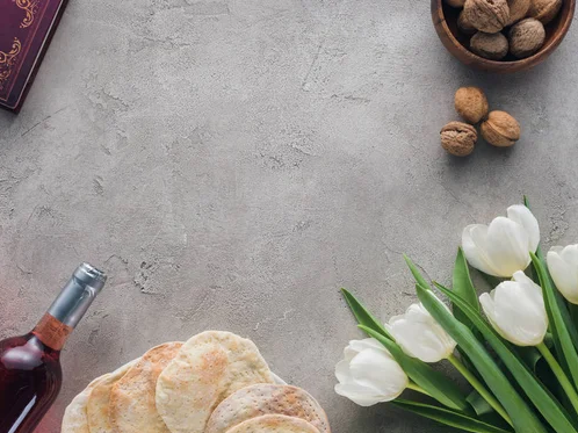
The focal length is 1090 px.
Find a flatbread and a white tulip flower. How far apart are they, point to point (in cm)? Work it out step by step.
Flatbread: at (266, 405), depth ≈ 105.6 cm
White tulip flower: at (503, 243), depth ≈ 108.7 cm
Gap in the image plane ≈ 28.4 cm
Depth gap = 108.7 − 105.6 = 3.1 cm
Straight-line distance = √(gap in the image plane² + depth gap²) = √(28.4² + 3.1²) = 28.6 cm
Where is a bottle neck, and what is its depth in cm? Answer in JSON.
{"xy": [70, 307], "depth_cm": 103.1}
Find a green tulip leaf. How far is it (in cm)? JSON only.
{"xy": [565, 344], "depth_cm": 103.2}
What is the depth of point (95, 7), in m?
1.195
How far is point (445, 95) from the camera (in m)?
1.186
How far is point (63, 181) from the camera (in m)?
1.187
